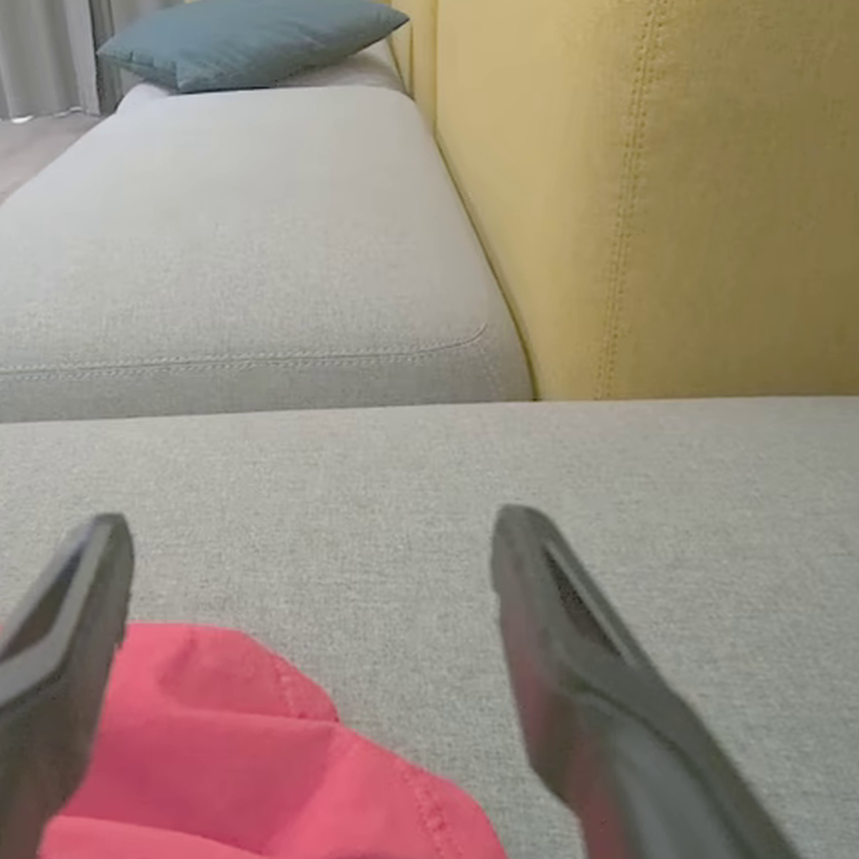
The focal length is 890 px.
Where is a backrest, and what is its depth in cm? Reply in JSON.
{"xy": [783, 26], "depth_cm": 47.5}
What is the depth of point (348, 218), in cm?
84.4
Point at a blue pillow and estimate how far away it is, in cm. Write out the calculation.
Pixel: (220, 44)
Edge pixels: (126, 68), (385, 6)
Size in the image = sqrt((385 - 126)^2 + (68 - 6)^2) = 266 px
Physical size: about 51.7 cm
Depth = focal length * physical size / size in the image = 890 * 51.7 / 266 = 173.0 cm
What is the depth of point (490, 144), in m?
0.898
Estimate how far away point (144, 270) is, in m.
0.745
